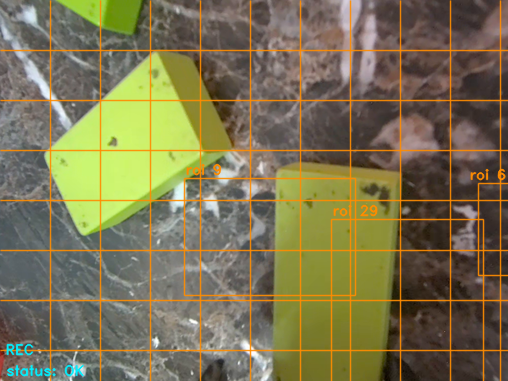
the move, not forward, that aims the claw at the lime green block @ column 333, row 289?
About 0.007 meters to the right and 0.027 meters up.
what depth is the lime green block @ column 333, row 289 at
The lime green block @ column 333, row 289 sits about 0.085 meters away.
